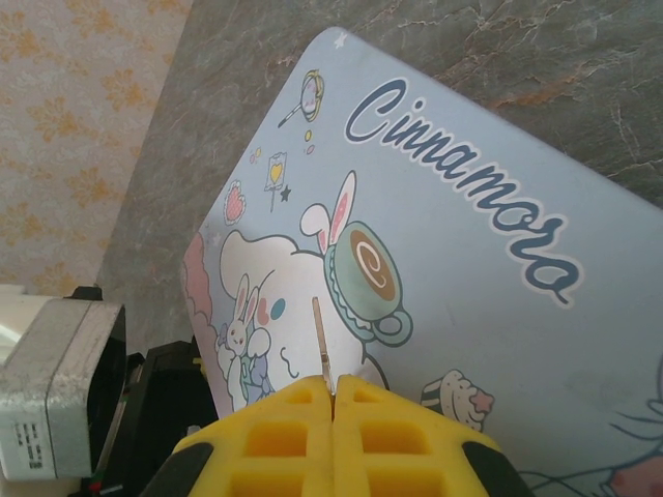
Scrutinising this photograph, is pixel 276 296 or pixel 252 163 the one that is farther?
pixel 252 163

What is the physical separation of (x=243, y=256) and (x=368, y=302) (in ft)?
0.207

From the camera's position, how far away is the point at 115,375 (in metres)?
0.143

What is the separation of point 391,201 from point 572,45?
118 millimetres

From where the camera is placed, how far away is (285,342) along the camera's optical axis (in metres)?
0.124

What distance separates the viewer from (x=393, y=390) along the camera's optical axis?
0.097m

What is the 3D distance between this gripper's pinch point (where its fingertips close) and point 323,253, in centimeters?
4.3

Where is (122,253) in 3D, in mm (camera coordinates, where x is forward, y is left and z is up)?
(488, 258, -10)

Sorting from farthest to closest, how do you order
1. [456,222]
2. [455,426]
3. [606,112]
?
[606,112] > [456,222] > [455,426]

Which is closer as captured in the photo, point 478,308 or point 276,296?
point 478,308

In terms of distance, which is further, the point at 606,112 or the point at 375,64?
the point at 606,112

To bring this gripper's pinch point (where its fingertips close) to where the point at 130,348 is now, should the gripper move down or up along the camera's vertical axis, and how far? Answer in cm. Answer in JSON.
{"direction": "down", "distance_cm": 6.9}

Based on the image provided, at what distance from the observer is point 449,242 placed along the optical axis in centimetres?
9.4

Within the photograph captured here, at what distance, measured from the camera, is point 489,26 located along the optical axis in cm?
19.1

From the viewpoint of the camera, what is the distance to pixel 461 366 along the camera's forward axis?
86mm

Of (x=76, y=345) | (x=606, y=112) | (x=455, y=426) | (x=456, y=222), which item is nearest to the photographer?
(x=455, y=426)

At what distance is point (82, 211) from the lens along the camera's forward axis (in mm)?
559

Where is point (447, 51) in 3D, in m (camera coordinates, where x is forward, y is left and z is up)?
(0.206, -0.057, 0.099)

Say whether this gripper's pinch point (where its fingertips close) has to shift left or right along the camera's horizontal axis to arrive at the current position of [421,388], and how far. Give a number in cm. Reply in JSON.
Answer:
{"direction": "right", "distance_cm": 1.9}

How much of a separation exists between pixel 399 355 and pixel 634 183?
0.343 ft

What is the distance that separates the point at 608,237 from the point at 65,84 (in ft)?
2.051

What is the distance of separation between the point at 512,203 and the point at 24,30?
61.4 centimetres

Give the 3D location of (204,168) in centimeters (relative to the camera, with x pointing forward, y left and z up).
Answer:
(37.8, 12.3, 7.2)

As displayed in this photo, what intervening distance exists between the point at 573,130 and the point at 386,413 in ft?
0.445

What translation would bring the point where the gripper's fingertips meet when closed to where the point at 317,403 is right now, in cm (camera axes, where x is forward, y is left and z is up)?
(-1.6, 0.4, 0.5)

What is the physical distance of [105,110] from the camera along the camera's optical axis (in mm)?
547

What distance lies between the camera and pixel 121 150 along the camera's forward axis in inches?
22.50
